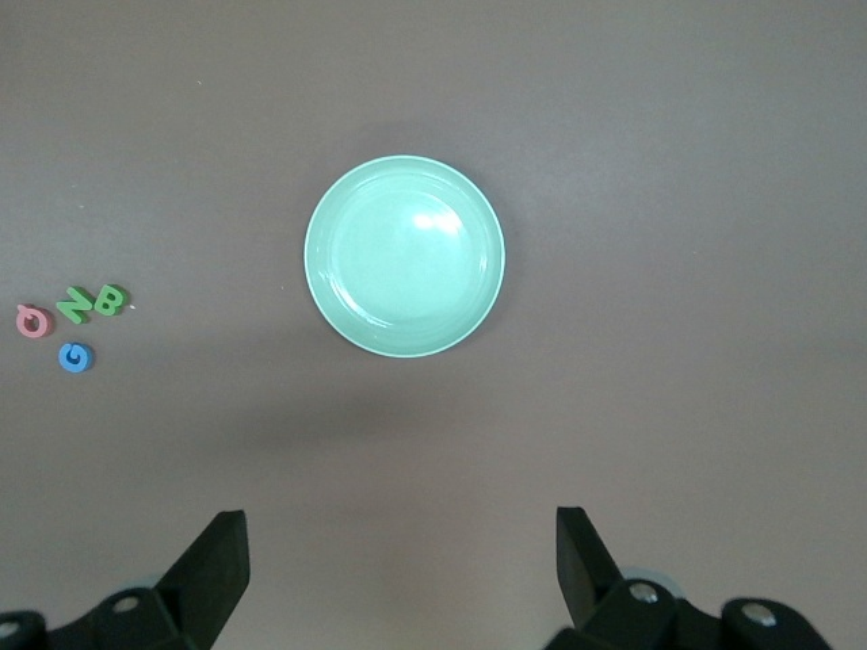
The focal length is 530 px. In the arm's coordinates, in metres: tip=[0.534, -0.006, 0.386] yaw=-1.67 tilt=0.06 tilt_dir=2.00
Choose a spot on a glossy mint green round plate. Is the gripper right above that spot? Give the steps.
Glossy mint green round plate: pixel (404, 251)
Where the gripper would land: (440, 333)
Gap right in the image ~ -0.036 m
Gap up in the image ~ 0.083 m
Image right, in the arm's axes = (cos(yaw), sin(yaw)) = (cos(-1.67), sin(-1.67)) = (-0.099, -0.995)
Image up, in the arm's axes = (-sin(yaw), cos(yaw)) = (0.995, -0.099)
Move = gap right * image right + gap up * image up = -0.036 * (-0.099, -0.995) + 0.083 * (0.995, -0.099) = (0.086, 0.028) m
Target = tip + move = (0.534, -0.006) + (0.086, 0.028) = (0.620, 0.022) m
Length of the move = sqrt(0.086**2 + 0.028**2) = 0.090 m
Lined up (within 0.02 m)? 0.090 >= 0.02, so no
